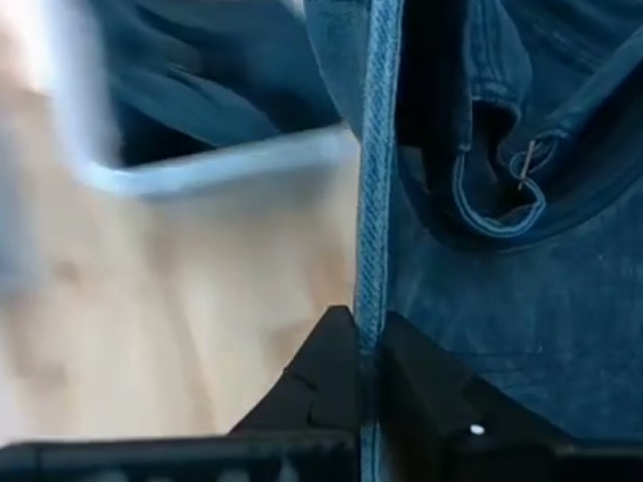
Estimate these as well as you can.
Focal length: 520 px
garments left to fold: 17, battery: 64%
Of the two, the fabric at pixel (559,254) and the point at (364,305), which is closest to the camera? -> the point at (364,305)
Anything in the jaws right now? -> Yes, the black jaws are closed on the edge of a piece of blue denim.
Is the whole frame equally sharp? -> No, the left side is quite blurry while the right side is clearer.
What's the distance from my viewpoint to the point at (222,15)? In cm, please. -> around 43.7 cm
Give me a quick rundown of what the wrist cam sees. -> Blue denim fills the right side, with its seamed edge running down between the black gripper jaws. On the left, a blurry pale-rimmed container with dark blue fabric inside sits on a light wood-look surface.
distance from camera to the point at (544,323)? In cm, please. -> around 16.3 cm
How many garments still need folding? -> There are 17 garments left to fold.
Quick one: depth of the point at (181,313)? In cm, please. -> around 39.0 cm
